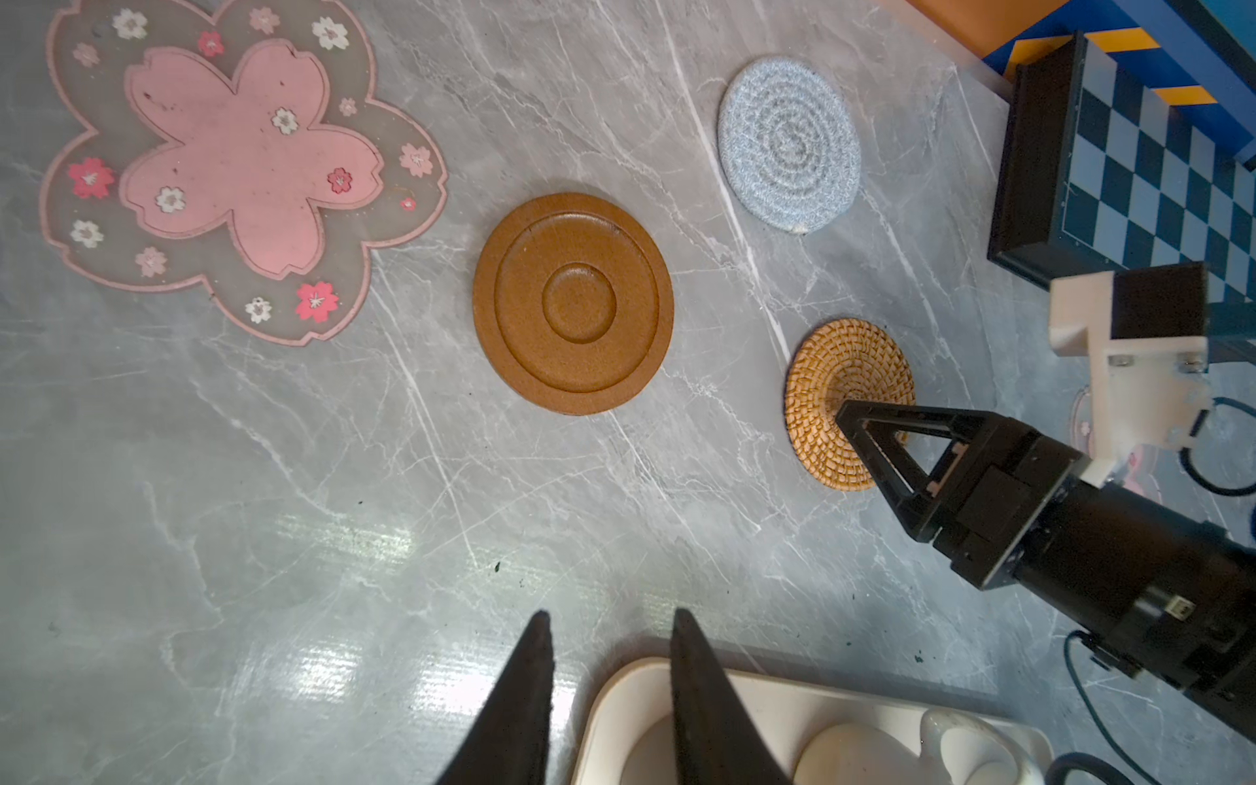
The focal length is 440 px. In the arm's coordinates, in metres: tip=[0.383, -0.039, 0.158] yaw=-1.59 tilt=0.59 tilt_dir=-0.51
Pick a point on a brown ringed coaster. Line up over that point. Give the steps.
Brown ringed coaster: at (573, 306)
Where the gripper would land: (523, 502)
Error right in the image ~ 0.025 m
Error up in the image ~ 0.098 m
Image right, in the arm's axes = (cos(yaw), sin(yaw)) = (cos(-1.59), sin(-1.59)) = (-0.019, -1.000)
Image up, in the arm's axes = (-sin(yaw), cos(yaw)) = (1.000, -0.019)
Move = error right * image right + error up * image up = 0.025 * (-0.019, -1.000) + 0.098 * (1.000, -0.019) = (0.098, -0.027) m
Goal = tip + move = (0.383, -0.039) + (0.098, -0.027) = (0.481, -0.066) m
Length of the move = sqrt(0.098**2 + (-0.027)**2) = 0.102 m
Lined up to begin with (within 0.02 m)? 0.102 >= 0.02, so no
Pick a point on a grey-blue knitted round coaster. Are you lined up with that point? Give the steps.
Grey-blue knitted round coaster: at (787, 129)
Where the gripper would land: (523, 502)
Error right in the image ~ 0.163 m
Error up in the image ~ 0.212 m
Image right, in the arm's axes = (cos(yaw), sin(yaw)) = (cos(-1.59), sin(-1.59)) = (-0.019, -1.000)
Image up, in the arm's axes = (-sin(yaw), cos(yaw)) = (1.000, -0.019)
Move = error right * image right + error up * image up = 0.163 * (-0.019, -1.000) + 0.212 * (1.000, -0.019) = (0.209, -0.167) m
Goal = tip + move = (0.383, -0.039) + (0.209, -0.167) = (0.592, -0.206) m
Length of the move = sqrt(0.209**2 + (-0.167)**2) = 0.268 m
Lined up (within 0.02 m)? 0.268 >= 0.02, so no
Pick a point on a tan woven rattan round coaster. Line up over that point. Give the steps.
Tan woven rattan round coaster: at (848, 364)
Where the gripper would land: (523, 502)
Error right in the image ~ 0.212 m
Error up in the image ~ 0.073 m
Image right, in the arm's axes = (cos(yaw), sin(yaw)) = (cos(-1.59), sin(-1.59)) = (-0.019, -1.000)
Image up, in the arm's axes = (-sin(yaw), cos(yaw)) = (1.000, -0.019)
Move = error right * image right + error up * image up = 0.212 * (-0.019, -1.000) + 0.073 * (1.000, -0.019) = (0.069, -0.213) m
Goal = tip + move = (0.383, -0.039) + (0.069, -0.213) = (0.452, -0.252) m
Length of the move = sqrt(0.069**2 + (-0.213)**2) = 0.224 m
Lined up to begin with (within 0.02 m)? 0.224 >= 0.02, so no
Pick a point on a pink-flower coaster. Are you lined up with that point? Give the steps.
Pink-flower coaster: at (237, 175)
Where the gripper would land: (523, 502)
Error right in the image ~ -0.127 m
Error up in the image ~ 0.144 m
Image right, in the arm's axes = (cos(yaw), sin(yaw)) = (cos(-1.59), sin(-1.59)) = (-0.019, -1.000)
Image up, in the arm's axes = (-sin(yaw), cos(yaw)) = (1.000, -0.019)
Move = error right * image right + error up * image up = -0.127 * (-0.019, -1.000) + 0.144 * (1.000, -0.019) = (0.146, 0.124) m
Goal = tip + move = (0.383, -0.039) + (0.146, 0.124) = (0.529, 0.085) m
Length of the move = sqrt(0.146**2 + 0.124**2) = 0.192 m
Lined up (within 0.02 m)? 0.192 >= 0.02, so no
